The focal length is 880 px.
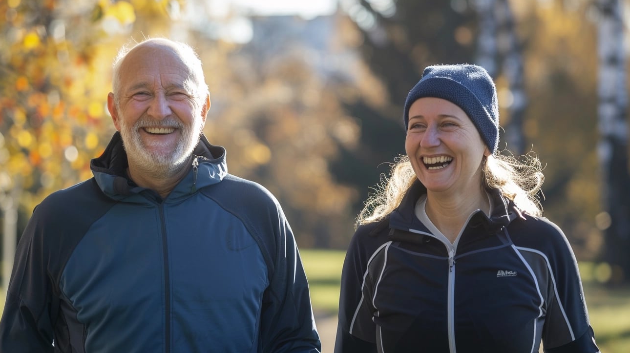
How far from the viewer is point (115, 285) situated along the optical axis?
3.50m

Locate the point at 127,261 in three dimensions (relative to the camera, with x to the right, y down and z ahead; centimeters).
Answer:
(-75, 34, 353)

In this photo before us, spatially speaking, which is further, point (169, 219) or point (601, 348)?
point (601, 348)

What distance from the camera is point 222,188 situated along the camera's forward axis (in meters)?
3.80

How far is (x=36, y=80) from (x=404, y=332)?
17.7 ft

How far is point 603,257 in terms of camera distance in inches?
790

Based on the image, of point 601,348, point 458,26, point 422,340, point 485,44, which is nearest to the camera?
point 422,340

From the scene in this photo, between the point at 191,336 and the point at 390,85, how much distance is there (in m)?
26.7

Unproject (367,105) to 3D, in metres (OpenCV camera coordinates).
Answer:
(1.72, -2.34, 29.04)

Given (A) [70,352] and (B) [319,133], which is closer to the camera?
(A) [70,352]

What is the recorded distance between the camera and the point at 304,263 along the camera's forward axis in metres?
28.6

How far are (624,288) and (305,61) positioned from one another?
32515 millimetres

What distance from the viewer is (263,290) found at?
3680 mm

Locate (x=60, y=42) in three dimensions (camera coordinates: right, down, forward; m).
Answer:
(-2.32, -1.22, 8.00)

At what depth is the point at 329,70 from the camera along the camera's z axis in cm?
5502

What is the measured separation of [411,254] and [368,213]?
2.03 ft

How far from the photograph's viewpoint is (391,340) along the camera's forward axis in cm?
354

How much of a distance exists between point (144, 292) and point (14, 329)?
551 mm

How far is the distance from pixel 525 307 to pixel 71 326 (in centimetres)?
182

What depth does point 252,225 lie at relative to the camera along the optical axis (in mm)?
3735

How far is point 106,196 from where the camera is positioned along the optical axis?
367cm

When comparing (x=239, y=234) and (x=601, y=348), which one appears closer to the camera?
(x=239, y=234)

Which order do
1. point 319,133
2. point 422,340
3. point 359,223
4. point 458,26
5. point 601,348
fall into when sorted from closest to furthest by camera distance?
point 422,340 < point 359,223 < point 601,348 < point 458,26 < point 319,133
